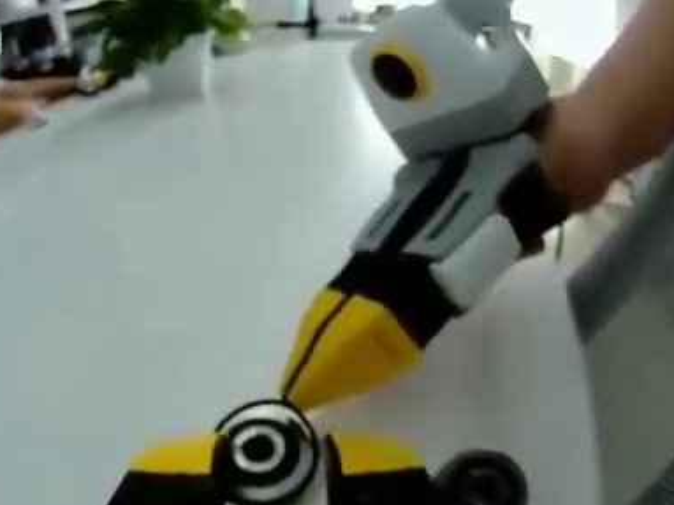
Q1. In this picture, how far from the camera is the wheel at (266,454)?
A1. Its depth is about 12 cm.

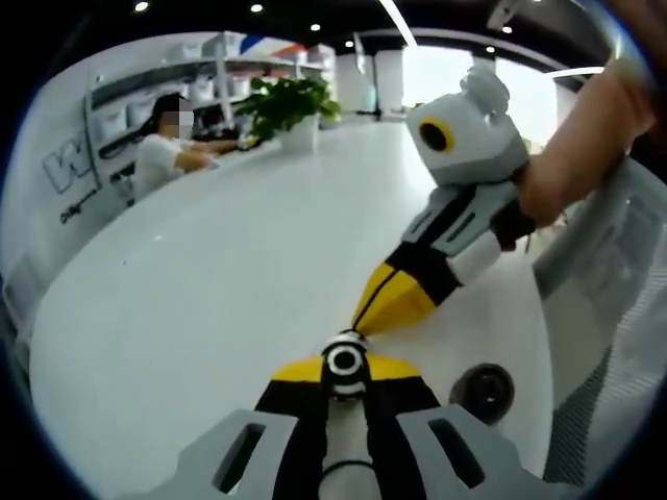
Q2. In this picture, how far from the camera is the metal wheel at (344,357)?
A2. Its depth is about 13 cm.

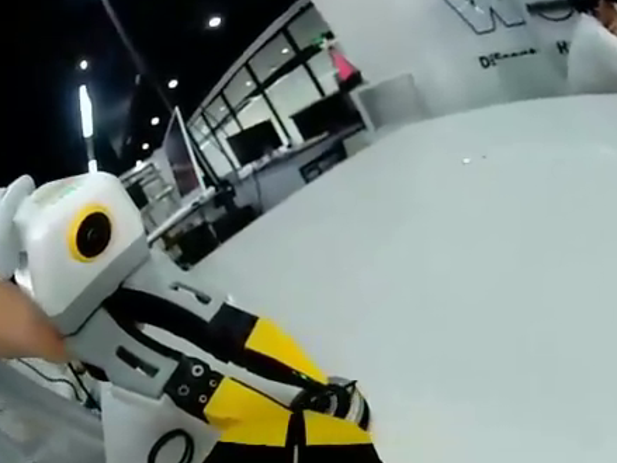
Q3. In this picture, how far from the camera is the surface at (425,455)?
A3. Its depth is about 10 cm.

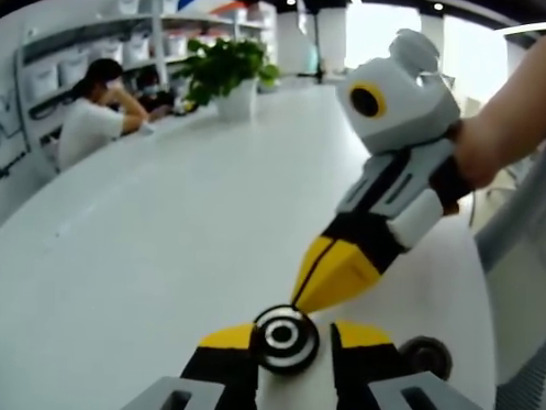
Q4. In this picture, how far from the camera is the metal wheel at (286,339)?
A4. Its depth is about 12 cm.

